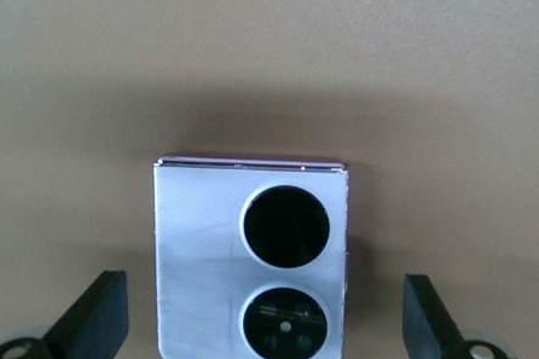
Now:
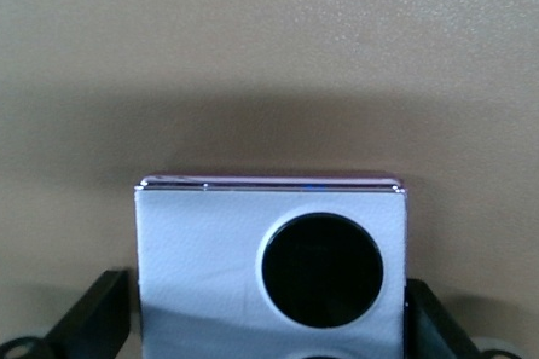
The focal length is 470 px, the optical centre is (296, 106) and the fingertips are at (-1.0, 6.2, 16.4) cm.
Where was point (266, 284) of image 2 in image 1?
[247, 235]
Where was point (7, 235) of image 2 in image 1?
[51, 201]
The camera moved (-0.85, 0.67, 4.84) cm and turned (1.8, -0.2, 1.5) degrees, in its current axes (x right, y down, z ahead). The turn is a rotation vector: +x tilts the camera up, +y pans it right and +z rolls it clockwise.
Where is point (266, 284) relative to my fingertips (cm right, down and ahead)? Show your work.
Match in image 1: (247, 235)
Lens distortion: small
Corrected for the turn = (247, 235) rotated by (-1.8, 0.2, -1.5) degrees = (252, 252)
Disparity in y = 252 − 284 = -32 px
Pixels from centre = 252 − 106 = 146 px
Depth = (focal length × move down − pixels from centre × move ahead) ÷ disparity = (470 × 0.67 − 146 × 4.84) ÷ (-32) = (314.9 − 706.64) ÷ (-32) = -391.74 ÷ (-32) = 12.2 cm
Right of the camera = (x − centre x) × depth ÷ focal length = (266 − 296) × 12.2 ÷ 470 = -0.8 cm
Down from the camera = (y − centre y) × depth ÷ focal length = (284 − 106) × 12.2 ÷ 470 = 4.6 cm
From the fingertips = (right, down, depth) − fingertips = (-0.8, 4.6, 12.2) − (-1.0, 6.2, 16.4) = (0.2, -1.6, -4.2) cm
If I closed now, would that point be between the fingertips? no
